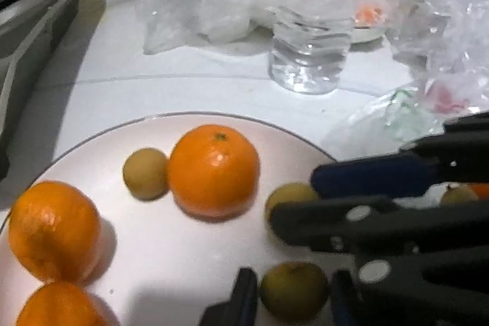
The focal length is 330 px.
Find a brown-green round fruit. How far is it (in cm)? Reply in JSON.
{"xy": [294, 290], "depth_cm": 11.2}
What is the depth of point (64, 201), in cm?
10.5
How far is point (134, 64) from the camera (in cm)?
26.8
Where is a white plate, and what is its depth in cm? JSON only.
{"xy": [172, 263], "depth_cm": 13.9}
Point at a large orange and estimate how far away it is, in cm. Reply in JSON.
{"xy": [213, 167], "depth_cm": 13.4}
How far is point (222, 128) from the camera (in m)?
0.14
